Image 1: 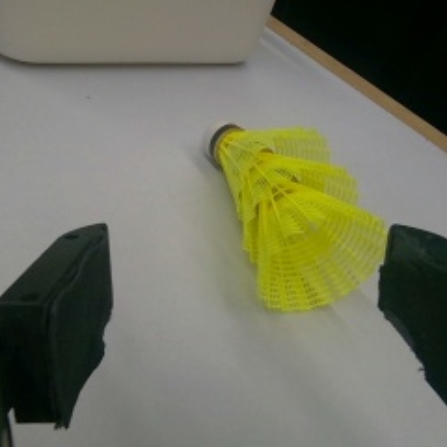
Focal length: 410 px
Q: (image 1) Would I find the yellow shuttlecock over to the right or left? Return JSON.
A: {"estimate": "right"}
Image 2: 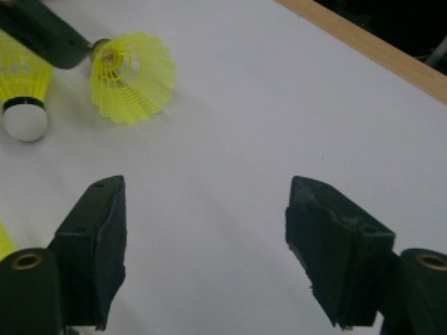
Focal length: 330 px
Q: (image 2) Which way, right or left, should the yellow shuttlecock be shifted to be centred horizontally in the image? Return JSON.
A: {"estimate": "right"}
